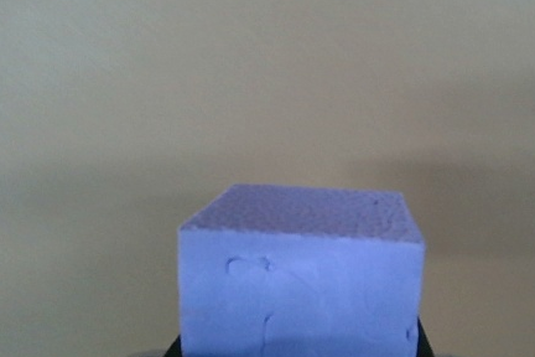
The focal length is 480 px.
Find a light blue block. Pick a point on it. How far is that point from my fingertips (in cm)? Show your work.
Where the fingertips would meet: pixel (308, 341), depth ≈ 16.4 cm
Light blue block: pixel (302, 278), depth ≈ 11.2 cm
Ahead = object depth - fingertip depth = 11.2 - 16.4 = -5.2 cm
Right of the fingertips ≈ 0.2 cm
Down from the fingertips ≈ -3.5 cm
Total distance = sqrt(ahead^2 + right^2 + down^2) = sqrt((-5.2)^2 + 0.2^2 + (-3.5)^2) = 6.3 cm
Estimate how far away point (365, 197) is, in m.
0.166
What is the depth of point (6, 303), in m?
0.287
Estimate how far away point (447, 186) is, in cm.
26.8
